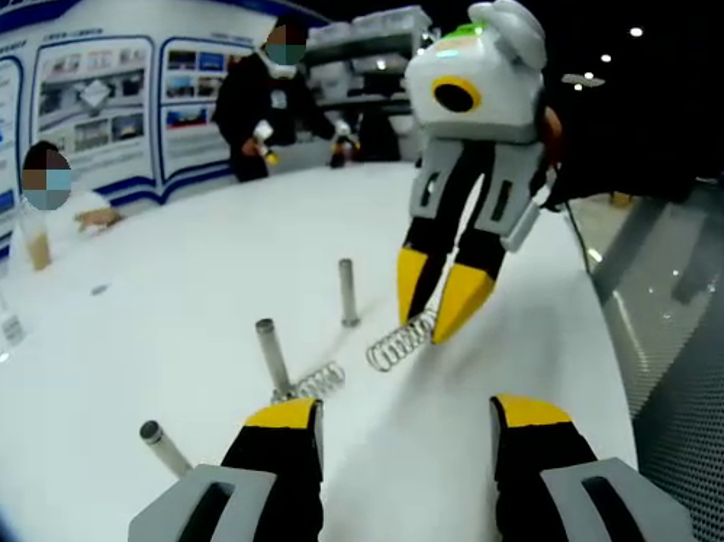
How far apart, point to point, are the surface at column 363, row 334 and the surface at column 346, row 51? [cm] approx 288.7 cm
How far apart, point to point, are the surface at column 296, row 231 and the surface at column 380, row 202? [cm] approx 26.0 cm
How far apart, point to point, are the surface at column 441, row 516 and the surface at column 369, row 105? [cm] approx 263.0 cm
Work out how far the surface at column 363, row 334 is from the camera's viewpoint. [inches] Roughly 9.9 in.
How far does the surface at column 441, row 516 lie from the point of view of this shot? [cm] Looks like 10.8 cm.
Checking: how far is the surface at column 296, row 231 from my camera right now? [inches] Maybe 20.6 in.
